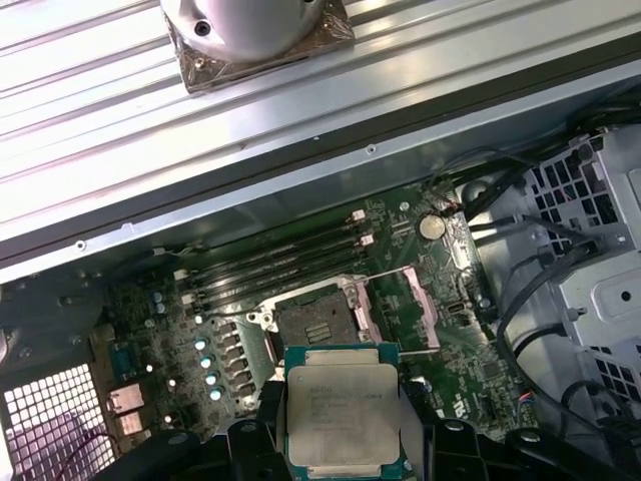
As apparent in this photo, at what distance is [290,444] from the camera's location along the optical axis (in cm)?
15.1

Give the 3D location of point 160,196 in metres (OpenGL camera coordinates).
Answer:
(-0.071, 0.022, -0.178)

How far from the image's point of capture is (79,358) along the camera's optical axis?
27.9 cm

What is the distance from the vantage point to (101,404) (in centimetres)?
28.4

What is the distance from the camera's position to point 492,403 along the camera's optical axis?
1.024 ft

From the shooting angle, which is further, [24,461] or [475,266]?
[475,266]

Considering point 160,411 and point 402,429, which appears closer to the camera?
point 402,429

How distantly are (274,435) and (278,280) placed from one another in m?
0.21

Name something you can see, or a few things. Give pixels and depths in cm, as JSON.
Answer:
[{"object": "cpu cover", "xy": [407, 309], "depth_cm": 31.9}]

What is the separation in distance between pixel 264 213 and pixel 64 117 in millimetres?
229

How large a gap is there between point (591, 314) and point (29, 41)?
0.50 metres

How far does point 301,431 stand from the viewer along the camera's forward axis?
152mm

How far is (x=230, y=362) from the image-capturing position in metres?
0.32

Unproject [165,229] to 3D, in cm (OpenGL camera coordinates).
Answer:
(-7.0, 0.7, -18.4)

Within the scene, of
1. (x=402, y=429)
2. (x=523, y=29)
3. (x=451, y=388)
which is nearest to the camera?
(x=402, y=429)

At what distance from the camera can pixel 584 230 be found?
281 millimetres

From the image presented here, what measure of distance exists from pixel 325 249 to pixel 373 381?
0.18 metres

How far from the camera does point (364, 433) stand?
152 millimetres
